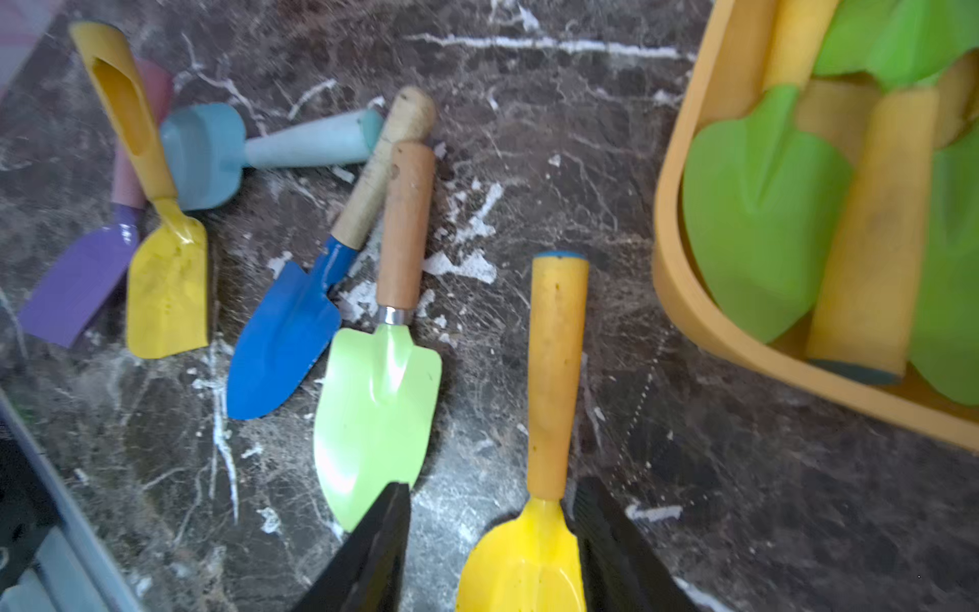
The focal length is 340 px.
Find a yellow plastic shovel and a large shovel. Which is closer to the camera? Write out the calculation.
Yellow plastic shovel: at (168, 269), depth ~ 24.7 cm
Large shovel: at (287, 334), depth ~ 20.8 cm
Depths: 20.8 < 24.7
Closer: large shovel
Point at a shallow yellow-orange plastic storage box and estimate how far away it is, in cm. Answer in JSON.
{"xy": [725, 83], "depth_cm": 17.0}
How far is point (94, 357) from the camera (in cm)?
25.2
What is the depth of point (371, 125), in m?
0.19
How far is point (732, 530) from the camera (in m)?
0.14
